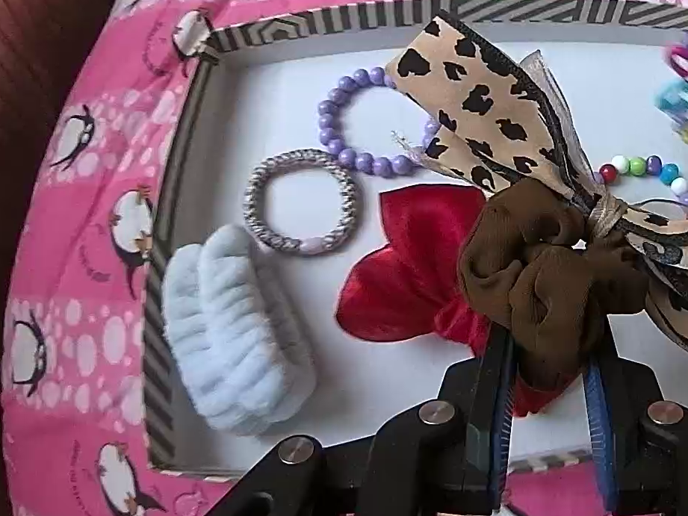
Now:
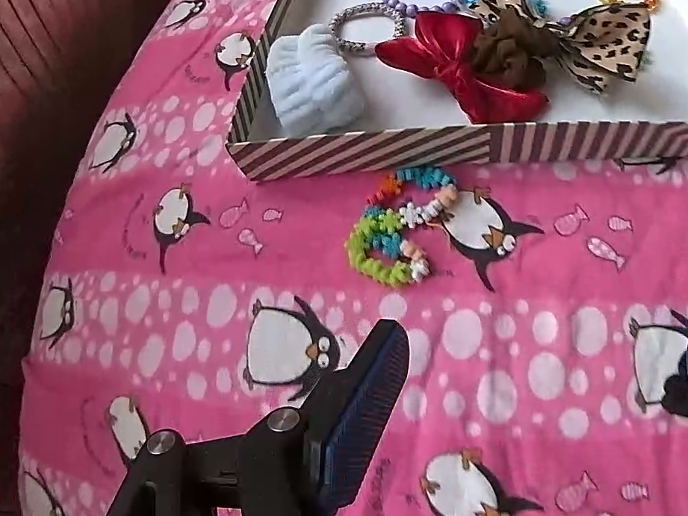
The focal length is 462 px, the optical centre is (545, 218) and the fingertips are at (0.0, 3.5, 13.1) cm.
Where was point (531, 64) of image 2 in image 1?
[590, 313]
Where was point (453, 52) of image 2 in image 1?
[448, 279]
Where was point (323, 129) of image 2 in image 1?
[266, 429]
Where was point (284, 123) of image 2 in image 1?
[214, 426]
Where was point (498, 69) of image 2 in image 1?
[529, 318]
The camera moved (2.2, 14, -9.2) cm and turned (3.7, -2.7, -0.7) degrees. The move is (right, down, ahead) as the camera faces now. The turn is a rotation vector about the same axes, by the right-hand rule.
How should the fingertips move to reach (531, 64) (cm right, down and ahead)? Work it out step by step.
In image 1: (590, 313)
Lens distortion: small
With the camera's turn undone = (590, 313) rotated by (-3.7, 2.7, 0.7) degrees = (612, 346)
Disparity in y = 346 − 64 = 282 px
Pixels from centre = 346 − 218 = 128 px
Depth = (focal length × move down − pixels from centre × move ahead) / disparity = (462 × 14 − 128 × (-9.2)) / 282 = (6468 − (-1177.6)) / 282 = 7645.6 / 282 = 27.1 cm
Right of the camera ≈ -0.9 cm
Down from the camera ≈ -9.4 cm
Offset = (right, down, depth) − fingertips = (-0.9, -9.4, 27.1) − (0.0, 3.5, 13.1) = (-0.9, -12.9, 14.0) cm
Between the fingers? no
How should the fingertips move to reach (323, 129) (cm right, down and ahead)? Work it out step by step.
In image 1: (266, 429)
Lens distortion: too large to triangulate
Depth ≈ 23.6 cm
Right of the camera ≈ -12.6 cm
Down from the camera ≈ -5.1 cm
Offset = (right, down, depth) − fingertips = (-12.6, -5.1, 23.6) − (0.0, 3.5, 13.1) = (-12.6, -8.6, 10.5) cm
Between the fingers? no
